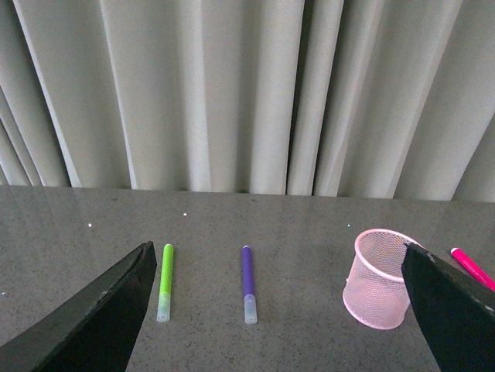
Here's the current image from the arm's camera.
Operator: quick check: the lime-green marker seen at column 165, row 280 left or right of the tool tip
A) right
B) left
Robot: B
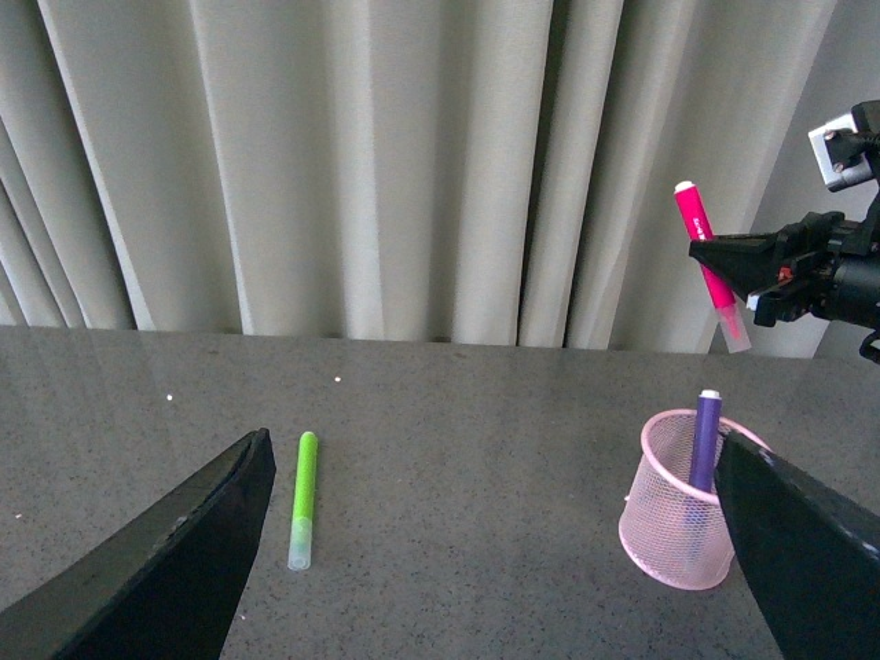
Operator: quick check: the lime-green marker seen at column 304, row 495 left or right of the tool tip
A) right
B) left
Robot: B
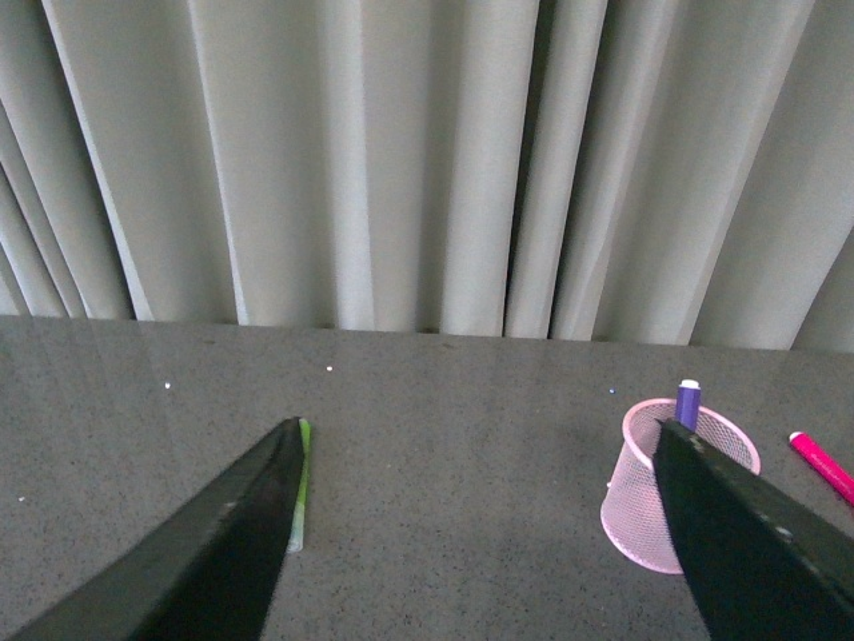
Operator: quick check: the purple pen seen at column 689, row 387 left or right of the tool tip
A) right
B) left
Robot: A
